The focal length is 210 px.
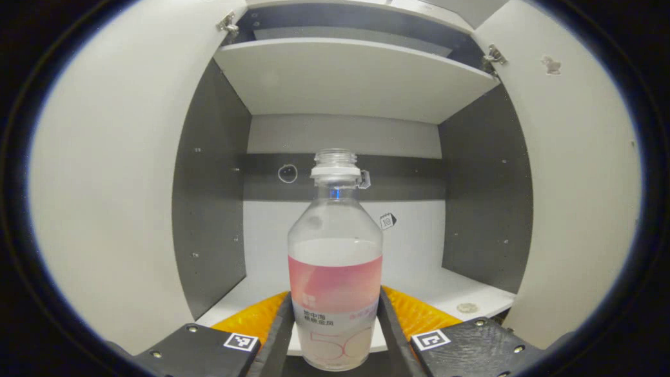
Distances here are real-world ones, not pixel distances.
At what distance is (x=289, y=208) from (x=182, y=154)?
267 mm

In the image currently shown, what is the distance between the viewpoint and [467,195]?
0.403 metres

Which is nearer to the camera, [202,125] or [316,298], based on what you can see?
[316,298]

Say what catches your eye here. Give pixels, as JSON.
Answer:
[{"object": "clear bottle", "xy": [336, 274]}]

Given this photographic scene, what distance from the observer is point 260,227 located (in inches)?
16.42

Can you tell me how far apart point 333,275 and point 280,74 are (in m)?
0.361

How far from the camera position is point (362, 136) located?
0.466m

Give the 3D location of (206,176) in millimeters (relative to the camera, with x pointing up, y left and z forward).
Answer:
(20, 189, 260)

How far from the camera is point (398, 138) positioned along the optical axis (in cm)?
47.7

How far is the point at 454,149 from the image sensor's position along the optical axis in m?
0.448

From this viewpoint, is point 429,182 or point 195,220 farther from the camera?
point 429,182

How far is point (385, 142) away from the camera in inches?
18.57

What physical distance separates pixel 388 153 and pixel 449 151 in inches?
6.78

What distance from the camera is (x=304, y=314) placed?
0.400ft

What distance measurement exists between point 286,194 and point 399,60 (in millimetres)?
367

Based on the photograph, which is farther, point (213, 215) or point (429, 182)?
point (429, 182)

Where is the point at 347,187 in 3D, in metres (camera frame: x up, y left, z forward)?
(0.001, -0.009, 0.140)

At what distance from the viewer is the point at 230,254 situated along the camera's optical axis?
13.22 inches
